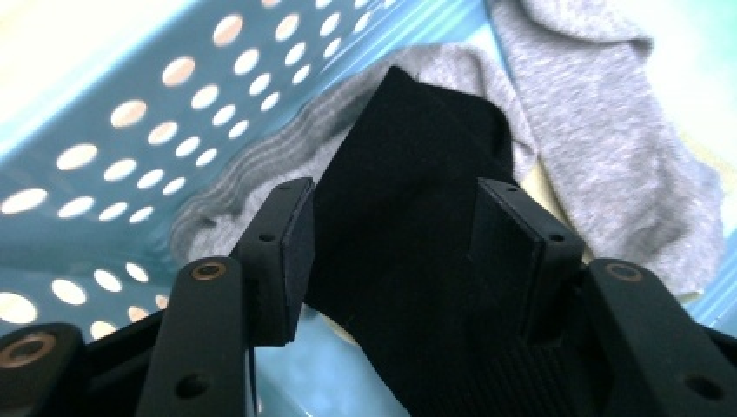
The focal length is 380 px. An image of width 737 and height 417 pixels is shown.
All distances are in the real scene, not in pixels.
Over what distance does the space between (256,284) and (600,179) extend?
0.137m

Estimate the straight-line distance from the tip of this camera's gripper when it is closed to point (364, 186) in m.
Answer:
0.022

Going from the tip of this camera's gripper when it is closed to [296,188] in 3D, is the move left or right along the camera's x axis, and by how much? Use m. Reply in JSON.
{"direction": "left", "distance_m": 0.029}

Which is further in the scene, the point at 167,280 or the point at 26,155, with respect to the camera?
the point at 167,280

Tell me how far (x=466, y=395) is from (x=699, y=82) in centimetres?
17.1

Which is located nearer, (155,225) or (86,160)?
(86,160)

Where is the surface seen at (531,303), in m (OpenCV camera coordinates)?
(0.033, 0.019, 0.077)

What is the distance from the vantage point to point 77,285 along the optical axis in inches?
4.05

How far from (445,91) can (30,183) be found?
122mm

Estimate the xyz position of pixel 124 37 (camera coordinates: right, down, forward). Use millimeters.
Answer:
(-50, -35, 76)

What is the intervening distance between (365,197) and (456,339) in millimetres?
60

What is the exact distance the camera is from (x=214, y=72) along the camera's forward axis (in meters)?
0.099

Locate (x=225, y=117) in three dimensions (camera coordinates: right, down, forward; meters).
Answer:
(-0.046, -0.030, 0.121)

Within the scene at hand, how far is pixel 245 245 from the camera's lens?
75mm

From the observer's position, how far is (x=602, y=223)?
148 millimetres

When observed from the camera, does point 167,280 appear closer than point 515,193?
No

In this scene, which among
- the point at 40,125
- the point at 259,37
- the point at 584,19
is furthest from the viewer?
the point at 584,19

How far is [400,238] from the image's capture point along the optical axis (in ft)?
0.440

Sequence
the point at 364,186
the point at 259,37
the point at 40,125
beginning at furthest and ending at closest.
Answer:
the point at 364,186 → the point at 259,37 → the point at 40,125

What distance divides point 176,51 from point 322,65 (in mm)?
68

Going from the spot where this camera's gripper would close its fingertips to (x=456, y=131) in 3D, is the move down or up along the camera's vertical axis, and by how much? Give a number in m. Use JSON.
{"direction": "up", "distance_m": 0.028}

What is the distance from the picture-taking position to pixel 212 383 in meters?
0.049

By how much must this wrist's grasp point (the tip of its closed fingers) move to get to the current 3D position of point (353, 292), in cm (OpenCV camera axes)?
(-1.5, 2.8, 2.3)

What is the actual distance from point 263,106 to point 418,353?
10.4cm

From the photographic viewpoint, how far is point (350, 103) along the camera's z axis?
0.150 m

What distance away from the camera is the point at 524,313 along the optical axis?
0.260ft

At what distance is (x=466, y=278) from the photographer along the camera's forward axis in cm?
13.1
